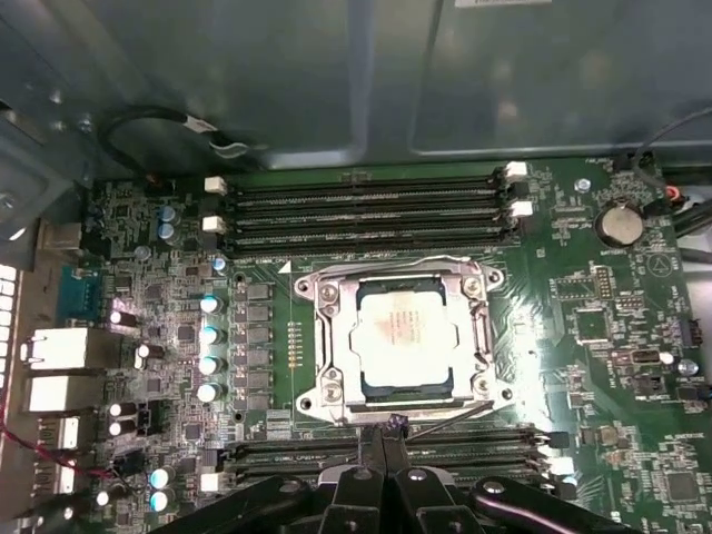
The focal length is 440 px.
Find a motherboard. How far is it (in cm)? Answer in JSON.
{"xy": [265, 312], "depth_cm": 21.2}
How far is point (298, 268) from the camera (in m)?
0.223
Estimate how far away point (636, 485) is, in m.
0.199
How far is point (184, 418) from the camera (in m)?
0.208
